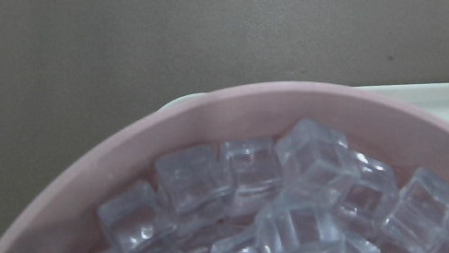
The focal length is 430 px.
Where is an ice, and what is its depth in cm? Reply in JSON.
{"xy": [423, 217], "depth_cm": 16.0}
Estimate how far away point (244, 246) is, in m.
0.158
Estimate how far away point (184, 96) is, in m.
0.226
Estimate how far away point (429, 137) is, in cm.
15.6
